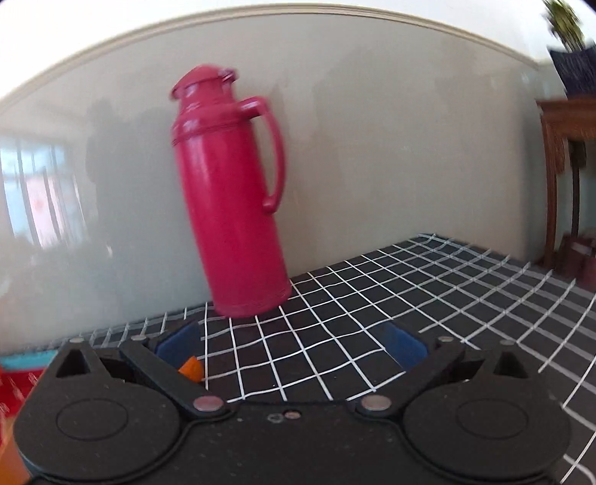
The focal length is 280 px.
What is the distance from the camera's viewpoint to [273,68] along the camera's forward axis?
464 millimetres

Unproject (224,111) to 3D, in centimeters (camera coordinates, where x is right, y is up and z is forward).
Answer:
(-10.0, 17.9, 35.1)

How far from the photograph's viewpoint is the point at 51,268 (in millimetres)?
410

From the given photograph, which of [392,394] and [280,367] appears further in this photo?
[280,367]

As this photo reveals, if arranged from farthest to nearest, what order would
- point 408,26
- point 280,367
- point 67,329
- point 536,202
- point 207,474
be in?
1. point 536,202
2. point 408,26
3. point 67,329
4. point 280,367
5. point 207,474

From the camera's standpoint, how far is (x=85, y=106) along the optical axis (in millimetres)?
378

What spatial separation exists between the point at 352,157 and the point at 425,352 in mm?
498

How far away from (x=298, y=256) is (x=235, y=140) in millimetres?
257

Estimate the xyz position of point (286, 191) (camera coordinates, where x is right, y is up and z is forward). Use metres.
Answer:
(-0.020, 0.094, 0.515)

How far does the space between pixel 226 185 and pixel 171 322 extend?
237 mm

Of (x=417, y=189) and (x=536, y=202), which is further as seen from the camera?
(x=536, y=202)

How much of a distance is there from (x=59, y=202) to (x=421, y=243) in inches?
28.61

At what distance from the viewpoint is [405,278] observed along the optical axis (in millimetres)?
419

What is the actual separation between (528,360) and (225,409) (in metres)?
0.09

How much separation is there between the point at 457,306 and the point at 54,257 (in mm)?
692

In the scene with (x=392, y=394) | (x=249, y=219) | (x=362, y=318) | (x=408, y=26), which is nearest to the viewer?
(x=392, y=394)

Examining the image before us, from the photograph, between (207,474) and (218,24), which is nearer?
(207,474)

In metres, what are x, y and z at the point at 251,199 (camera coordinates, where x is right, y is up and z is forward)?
(-0.065, 0.060, 0.388)

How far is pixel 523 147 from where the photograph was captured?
2.254 feet

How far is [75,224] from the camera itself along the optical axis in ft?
1.37

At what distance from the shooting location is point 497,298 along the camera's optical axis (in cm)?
29.8

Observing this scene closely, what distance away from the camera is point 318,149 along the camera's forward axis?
51.7 cm

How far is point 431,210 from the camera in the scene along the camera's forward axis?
0.61m
